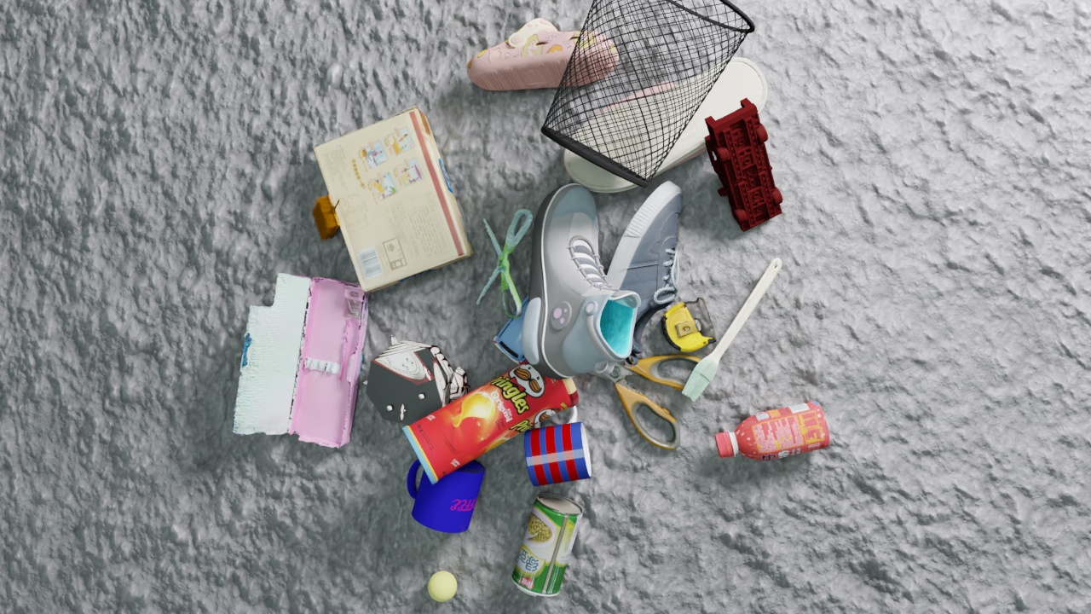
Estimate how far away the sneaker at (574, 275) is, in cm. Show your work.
Edges: (576, 183), (555, 378)
True span across the view ≈ 23.5 cm
Span in the image = √((576 - 555)² + (378 - 183)²) = 196 px
Focal length ≈ 780 px
Depth = focal length × true span / span in the image = 780 × 23.5 / 196 = 93.5 cm
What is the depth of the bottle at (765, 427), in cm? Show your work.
Edges: (716, 446), (827, 424)
True span across the view ≈ 14.6 cm
Span in the image = √((827 - 716)² + (446 - 424)²) = 113 px
Depth = focal length × true span / span in the image = 780 × 14.6 / 113 = 100.8 cm
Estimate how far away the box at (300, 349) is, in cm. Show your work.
Edges: (324, 278), (301, 440)
True span across the view ≈ 22.7 cm
Span in the image = √((324 - 301)² + (440 - 278)²) = 164 px
Depth = focal length × true span / span in the image = 780 × 22.7 / 164 = 108.0 cm
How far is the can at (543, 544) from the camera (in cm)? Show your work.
Edges: (562, 496), (532, 595)
True span across the view ≈ 13.8 cm
Span in the image = √((562 - 532)² + (595 - 496)²) = 103 px
Depth = focal length × true span / span in the image = 780 × 13.8 / 103 = 104.5 cm
